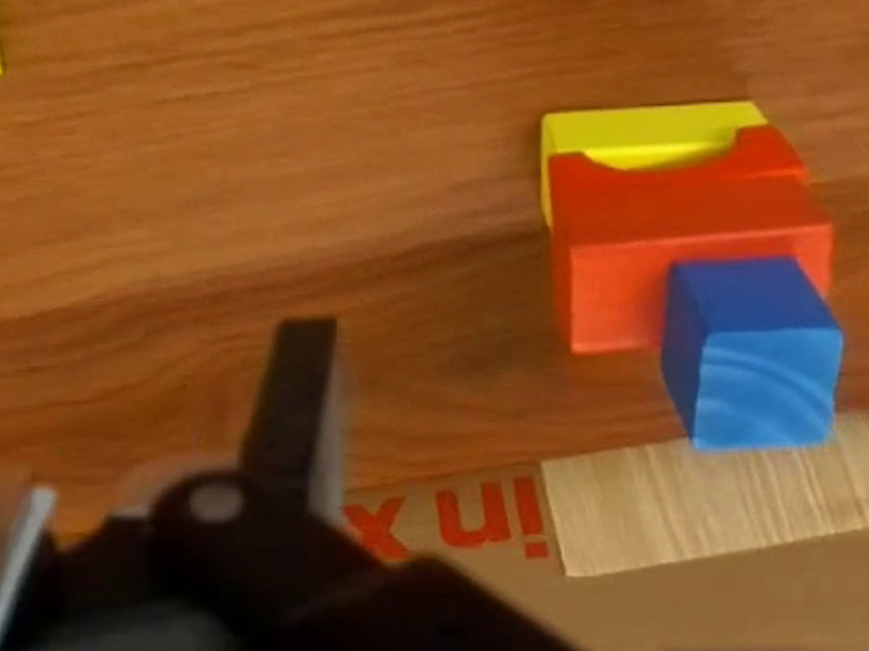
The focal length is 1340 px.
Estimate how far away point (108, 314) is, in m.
0.408
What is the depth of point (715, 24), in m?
0.383
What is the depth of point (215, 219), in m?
0.396
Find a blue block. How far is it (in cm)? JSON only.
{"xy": [753, 341], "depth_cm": 29.0}
